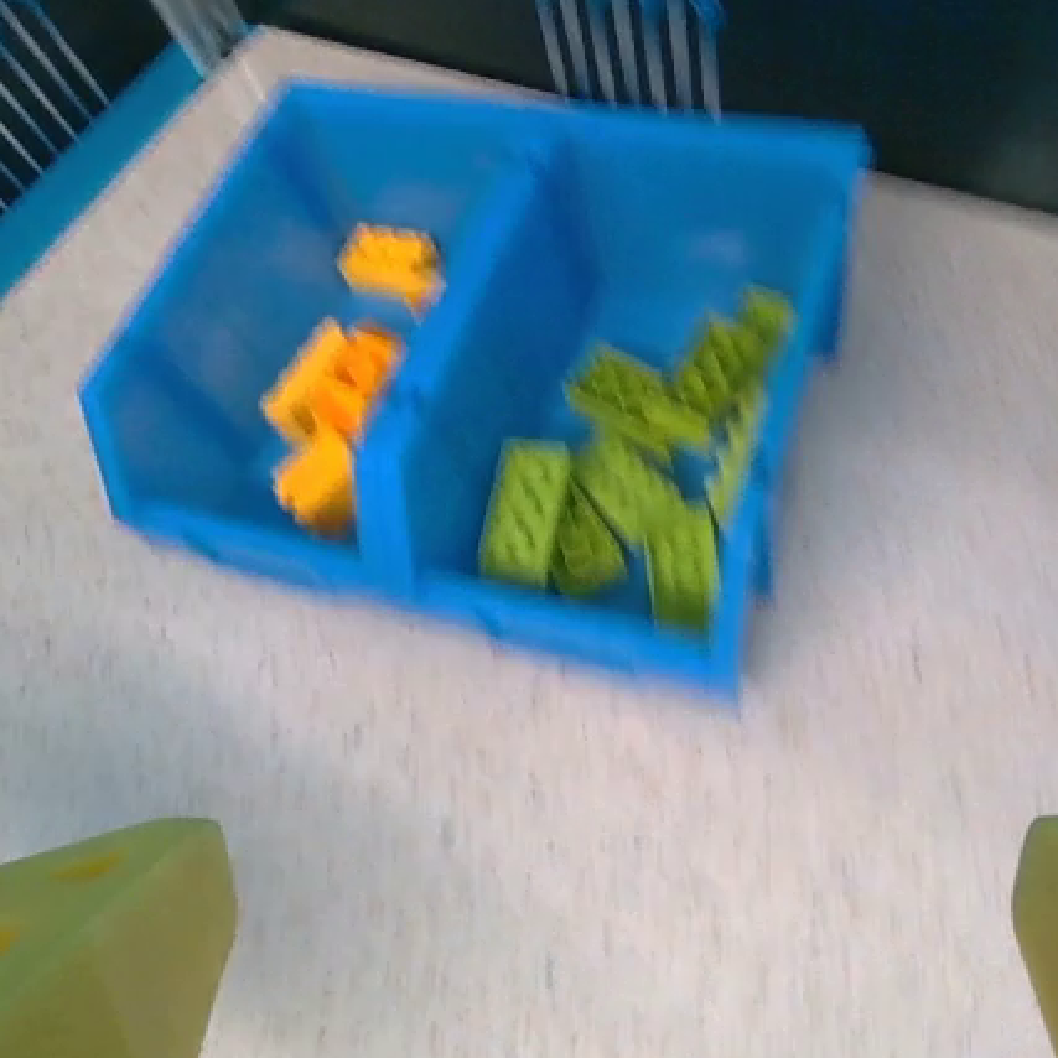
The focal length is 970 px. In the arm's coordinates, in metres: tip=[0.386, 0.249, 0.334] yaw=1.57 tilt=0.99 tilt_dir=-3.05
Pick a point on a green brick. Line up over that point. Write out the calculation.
Green brick: at (531, 494)
Going straight down, the gripper lands at: (737, 1017)
Offset right in the picture: about -0.078 m
Offset up in the picture: about 0.215 m
Picture right, in the arm's axes = (cos(yaw), sin(yaw)) = (cos(1.57), sin(1.57)) = (0.001, 1.000)
Picture up, in the arm's axes = (-sin(yaw), cos(yaw)) = (-1.000, 0.001)
Move = offset right * picture right + offset up * picture up = -0.078 * (0.001, 1.000) + 0.215 * (-1.000, 0.001) = (-0.215, -0.078) m
Target = tip + move = (0.386, 0.249) + (-0.215, -0.078) = (0.171, 0.171) m
Distance to move = sqrt((-0.215)^2 + (-0.078)^2) = 0.229 m
Lined up before the move (within 0.02 m)? 0.229 >= 0.02, so no
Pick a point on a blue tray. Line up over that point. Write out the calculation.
Blue tray: at (585, 224)
Going straight down, the gripper lands at: (737, 1017)
Offset right in the picture: about -0.050 m
Offset up in the picture: about 0.363 m
Picture right, in the arm's axes = (cos(yaw), sin(yaw)) = (cos(1.57), sin(1.57)) = (0.001, 1.000)
Picture up, in the arm's axes = (-sin(yaw), cos(yaw)) = (-1.000, 0.001)
Move = offset right * picture right + offset up * picture up = -0.050 * (0.001, 1.000) + 0.363 * (-1.000, 0.001) = (-0.363, -0.050) m
Target = tip + move = (0.386, 0.249) + (-0.363, -0.050) = (0.023, 0.199) m
Distance to move = sqrt((-0.363)^2 + (-0.050)^2) = 0.366 m
Lined up before the move (within 0.02 m)? 0.366 >= 0.02, so no
